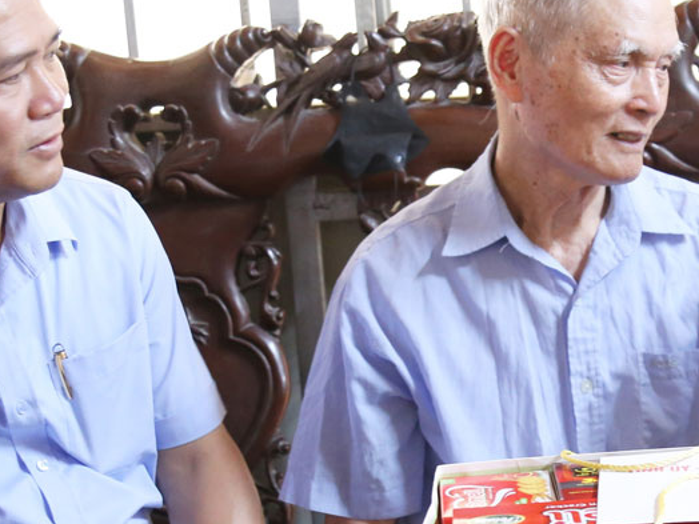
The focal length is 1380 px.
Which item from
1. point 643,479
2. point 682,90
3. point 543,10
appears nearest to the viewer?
point 643,479

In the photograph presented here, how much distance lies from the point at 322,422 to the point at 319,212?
0.61 meters

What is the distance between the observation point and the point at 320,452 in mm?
1577

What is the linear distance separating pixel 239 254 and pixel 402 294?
1.80 feet

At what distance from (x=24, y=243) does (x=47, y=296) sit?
65 millimetres

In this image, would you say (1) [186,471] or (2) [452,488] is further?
(1) [186,471]

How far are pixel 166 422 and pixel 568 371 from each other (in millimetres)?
503

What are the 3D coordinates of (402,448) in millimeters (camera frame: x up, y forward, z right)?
(-215, 1582, 61)

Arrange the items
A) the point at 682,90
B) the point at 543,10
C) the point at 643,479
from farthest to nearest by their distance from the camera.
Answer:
1. the point at 682,90
2. the point at 543,10
3. the point at 643,479

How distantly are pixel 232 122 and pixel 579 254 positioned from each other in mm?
635

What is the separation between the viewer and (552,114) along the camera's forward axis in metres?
1.51

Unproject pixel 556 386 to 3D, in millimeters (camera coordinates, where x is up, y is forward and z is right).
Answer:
(-142, 1567, 238)

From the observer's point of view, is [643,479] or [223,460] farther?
[223,460]

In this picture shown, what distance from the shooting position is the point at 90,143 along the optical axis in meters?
2.04

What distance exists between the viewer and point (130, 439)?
1667mm

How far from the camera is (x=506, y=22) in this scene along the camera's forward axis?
1.56 metres

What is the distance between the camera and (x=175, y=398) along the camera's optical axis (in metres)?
1.71

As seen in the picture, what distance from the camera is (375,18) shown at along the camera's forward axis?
2.17 meters

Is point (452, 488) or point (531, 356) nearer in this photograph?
point (452, 488)

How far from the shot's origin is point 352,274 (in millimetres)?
1593

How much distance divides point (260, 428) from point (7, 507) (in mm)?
556

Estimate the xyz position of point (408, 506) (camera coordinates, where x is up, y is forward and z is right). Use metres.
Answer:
(-0.28, 1.57, 0.07)

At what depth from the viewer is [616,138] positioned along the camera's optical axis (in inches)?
59.0
